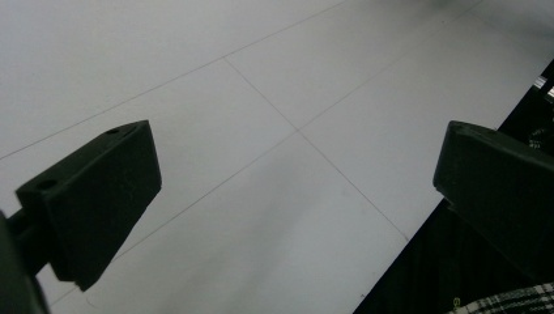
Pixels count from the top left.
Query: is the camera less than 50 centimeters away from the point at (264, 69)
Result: Yes.
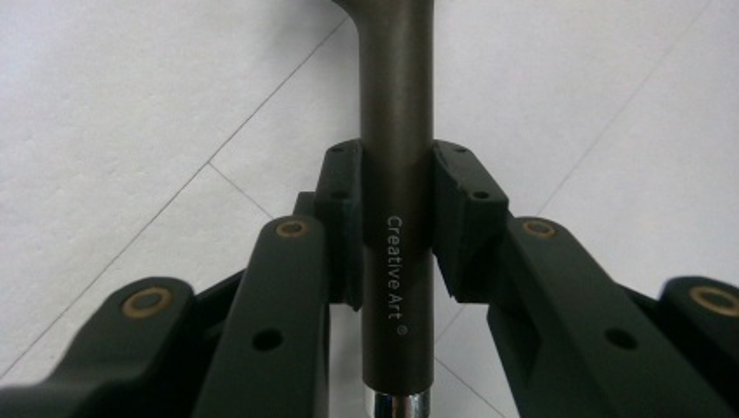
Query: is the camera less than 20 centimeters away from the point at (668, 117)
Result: Yes.
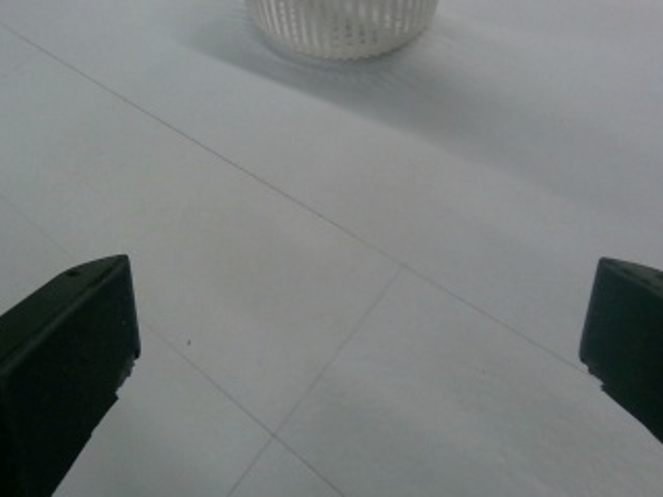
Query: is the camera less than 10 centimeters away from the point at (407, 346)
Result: No.
